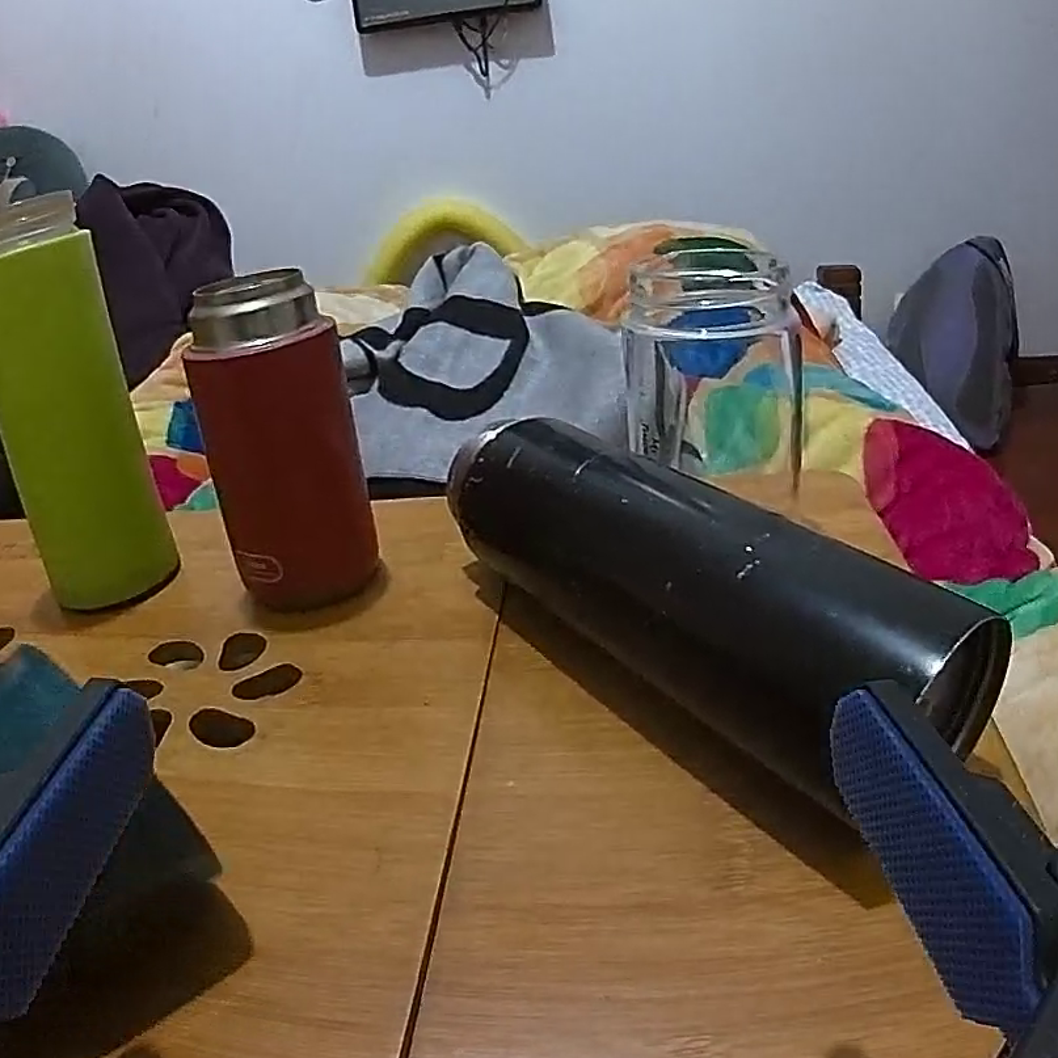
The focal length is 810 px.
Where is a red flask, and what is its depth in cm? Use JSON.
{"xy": [258, 359], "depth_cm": 27.8}
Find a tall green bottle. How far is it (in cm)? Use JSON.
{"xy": [33, 289], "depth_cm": 28.5}
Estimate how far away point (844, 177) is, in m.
1.653
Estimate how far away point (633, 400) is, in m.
0.301
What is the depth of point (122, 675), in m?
0.286
